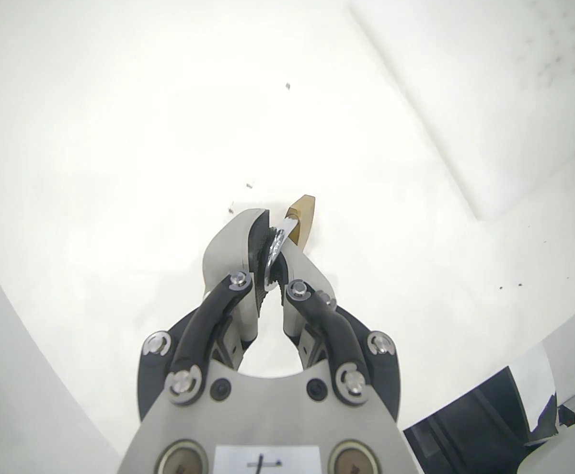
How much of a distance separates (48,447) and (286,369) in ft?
0.842

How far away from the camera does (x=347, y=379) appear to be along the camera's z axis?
0.071 m

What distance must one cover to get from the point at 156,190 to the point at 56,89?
4.45 inches

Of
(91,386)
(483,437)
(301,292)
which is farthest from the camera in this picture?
(483,437)

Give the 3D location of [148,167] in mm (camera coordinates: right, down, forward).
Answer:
(-106, -53, 165)

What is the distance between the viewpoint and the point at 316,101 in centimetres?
16.8

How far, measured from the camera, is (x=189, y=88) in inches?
6.32

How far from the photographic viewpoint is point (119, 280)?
174mm

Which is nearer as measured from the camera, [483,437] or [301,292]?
[301,292]

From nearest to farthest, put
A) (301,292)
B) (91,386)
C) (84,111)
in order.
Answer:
(301,292) → (84,111) → (91,386)

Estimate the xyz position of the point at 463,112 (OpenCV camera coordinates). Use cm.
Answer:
(13.8, -9.8, 17.6)

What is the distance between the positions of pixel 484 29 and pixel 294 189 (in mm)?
203

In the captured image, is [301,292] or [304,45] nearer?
[301,292]

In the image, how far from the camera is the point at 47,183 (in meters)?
0.160

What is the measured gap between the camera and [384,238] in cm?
18.6

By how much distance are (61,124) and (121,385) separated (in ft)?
0.727

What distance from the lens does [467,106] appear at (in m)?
0.176

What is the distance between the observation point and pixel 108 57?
15.3 centimetres

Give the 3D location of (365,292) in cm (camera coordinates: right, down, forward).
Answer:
(6.4, 4.5, 19.1)

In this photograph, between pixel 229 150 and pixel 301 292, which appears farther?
pixel 229 150

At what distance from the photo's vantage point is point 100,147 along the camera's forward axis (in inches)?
6.31

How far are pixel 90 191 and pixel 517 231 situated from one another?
352 mm

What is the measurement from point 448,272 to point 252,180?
6.96 inches
